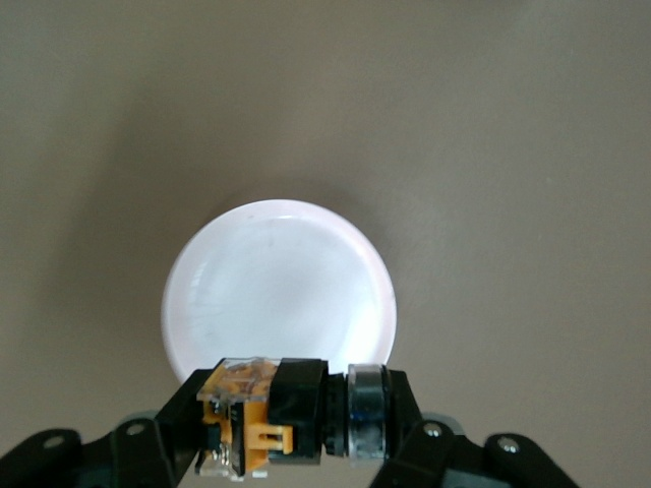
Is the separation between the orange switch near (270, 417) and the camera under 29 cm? yes
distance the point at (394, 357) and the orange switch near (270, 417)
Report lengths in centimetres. Looks like 21.7 cm.
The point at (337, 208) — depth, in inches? 12.9 in, roughly.
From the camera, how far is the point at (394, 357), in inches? Maybe 12.8 in.
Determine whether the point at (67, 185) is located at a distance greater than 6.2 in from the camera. yes
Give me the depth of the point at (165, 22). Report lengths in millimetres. About 338 mm.
